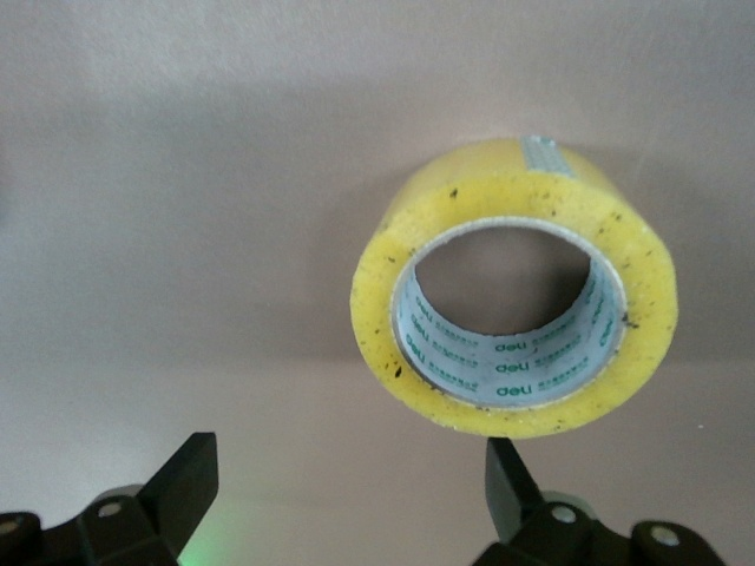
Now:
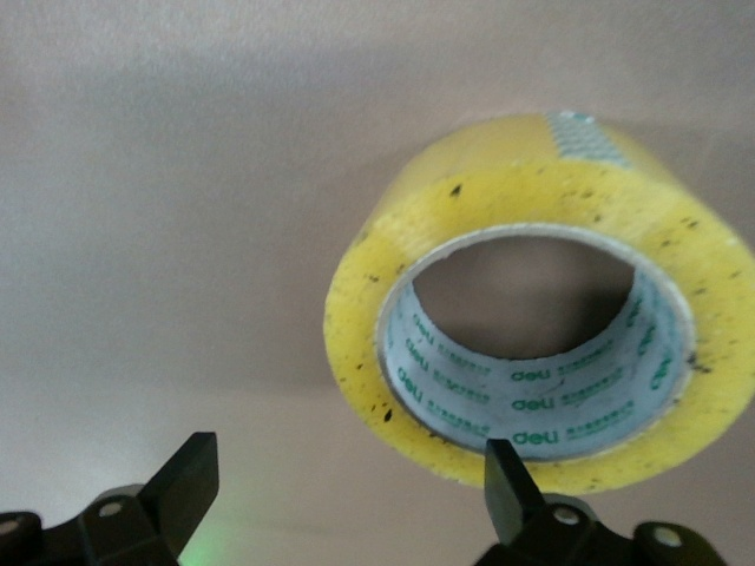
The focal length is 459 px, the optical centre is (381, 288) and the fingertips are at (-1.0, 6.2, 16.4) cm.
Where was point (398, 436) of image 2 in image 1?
[405, 390]
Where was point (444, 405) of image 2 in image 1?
[441, 366]
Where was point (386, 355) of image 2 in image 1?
[398, 322]
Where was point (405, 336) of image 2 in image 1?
[410, 312]
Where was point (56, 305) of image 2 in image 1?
[101, 297]
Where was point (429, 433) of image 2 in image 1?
[431, 386]
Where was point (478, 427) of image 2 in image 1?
[469, 384]
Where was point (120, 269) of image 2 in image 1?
[165, 263]
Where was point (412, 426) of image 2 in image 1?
[417, 381]
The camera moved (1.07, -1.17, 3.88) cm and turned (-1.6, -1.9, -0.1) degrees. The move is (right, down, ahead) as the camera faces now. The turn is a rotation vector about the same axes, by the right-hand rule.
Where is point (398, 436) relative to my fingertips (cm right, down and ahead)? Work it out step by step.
In image 1: (405, 390)
Lens distortion: small
With the camera's turn undone = (405, 390) rotated by (1.6, 1.9, 0.1) degrees = (420, 377)
Disparity in y = 377 - 436 = -59 px
Pixels from centre = 377 - 288 = 89 px
Depth = (focal length · move down - pixels from centre · move ahead) / disparity = (459 · (-1.17) - 89 · 3.88) / (-59) = (-537.03 - 345.32) / (-59) = -882.35 / (-59) = 15.0 cm
Right of the camera = (x - centre x) · depth / focal length = (398 - 381) · 15.0 / 459 = 0.6 cm
Down from the camera = (y - centre y) · depth / focal length = (436 - 288) · 15.0 / 459 = 4.8 cm
From the fingertips = (right, down, depth) - fingertips = (0.6, 4.8, 15.0) - (-1.0, 6.2, 16.4) = (1.6, -1.4, -1.4) cm
Would the fingertips close on that exact spot? maybe
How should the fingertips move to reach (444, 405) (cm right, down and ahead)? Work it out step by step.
In image 1: (441, 366)
Lens distortion: small
With the camera's turn undone = (441, 366) rotated by (1.6, 1.9, 0.1) degrees = (456, 353)
Disparity in y = 353 - 405 = -52 px
Pixels from centre = 353 - 288 = 65 px
Depth = (focal length · move down - pixels from centre · move ahead) / disparity = (459 · (-1.17) - 65 · 3.88) / (-52) = (-537.03 - 252.2) / (-52) = -789.23 / (-52) = 15.2 cm
Right of the camera = (x - centre x) · depth / focal length = (444 - 381) · 15.2 / 459 = 2.1 cm
Down from the camera = (y - centre y) · depth / focal length = (405 - 288) · 15.2 / 459 = 3.9 cm
From the fingertips = (right, down, depth) - fingertips = (2.1, 3.9, 15.2) - (-1.0, 6.2, 16.4) = (3.1, -2.3, -1.2) cm
Would the fingertips close on that exact spot? no
